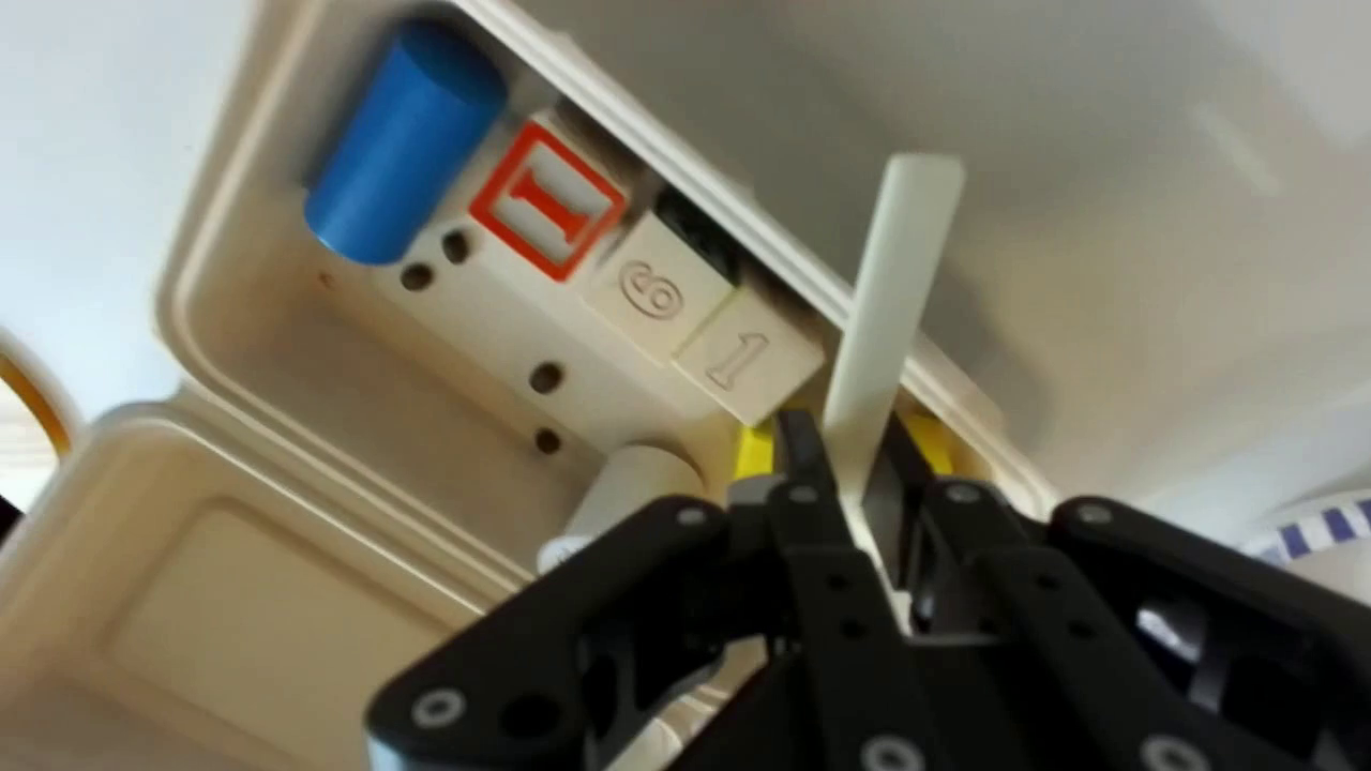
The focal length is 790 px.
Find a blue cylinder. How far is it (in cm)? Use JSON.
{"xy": [435, 97], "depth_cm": 18.8}
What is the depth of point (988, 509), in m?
0.12
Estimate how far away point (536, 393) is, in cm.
26.6
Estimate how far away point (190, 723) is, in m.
0.29
